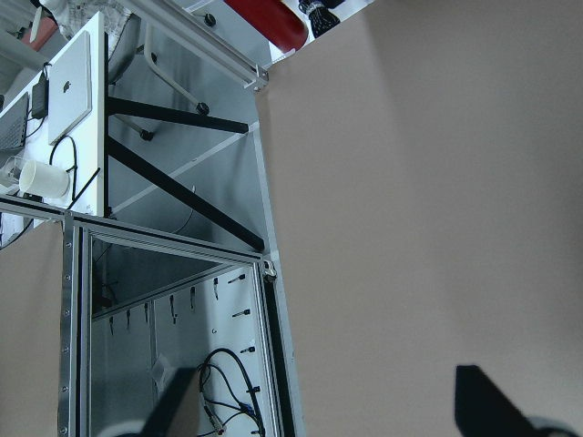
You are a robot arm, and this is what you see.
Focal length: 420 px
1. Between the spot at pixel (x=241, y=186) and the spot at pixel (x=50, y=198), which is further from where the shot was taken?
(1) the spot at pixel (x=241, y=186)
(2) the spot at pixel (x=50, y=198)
1
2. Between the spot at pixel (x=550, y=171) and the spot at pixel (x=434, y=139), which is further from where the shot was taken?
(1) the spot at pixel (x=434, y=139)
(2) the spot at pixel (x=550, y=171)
1
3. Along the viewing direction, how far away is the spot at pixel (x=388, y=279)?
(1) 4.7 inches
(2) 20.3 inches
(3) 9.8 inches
2
